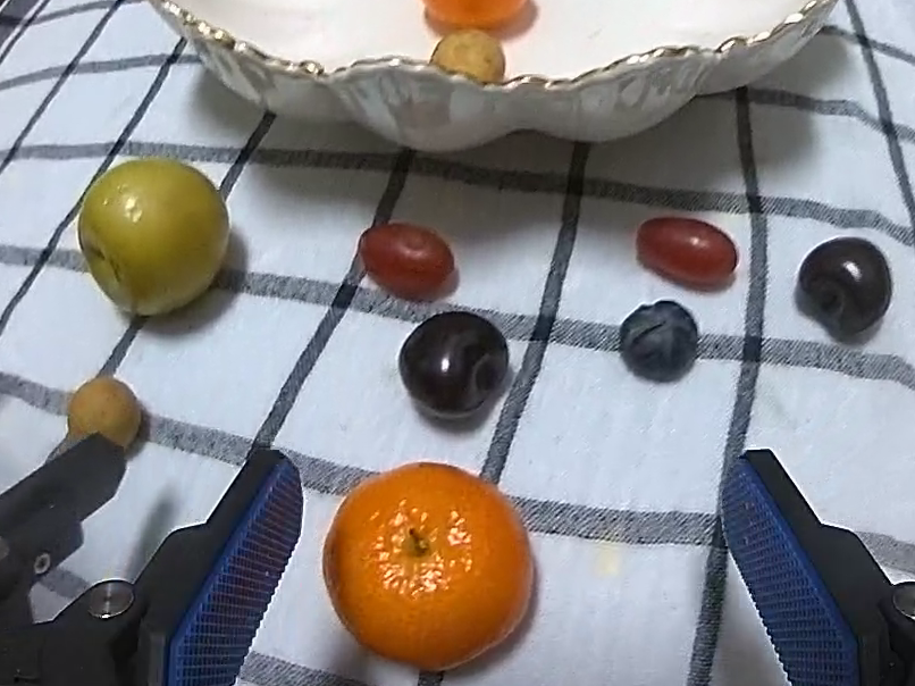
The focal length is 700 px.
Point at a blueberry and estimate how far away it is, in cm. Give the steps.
Location: (656, 342)
Edge pixels: (658, 301), (658, 381)
Span in pixels = 381 − 301 = 80 px
Physical span ≈ 2.1 cm
Distance from the camera = focal length × physical span ÷ span in pixels = 700 × 2.1 ÷ 80 = 18.4 cm
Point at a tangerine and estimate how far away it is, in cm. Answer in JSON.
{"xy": [429, 562], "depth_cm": 12.9}
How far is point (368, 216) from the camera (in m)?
0.223
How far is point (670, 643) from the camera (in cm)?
14.5
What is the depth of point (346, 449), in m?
0.178
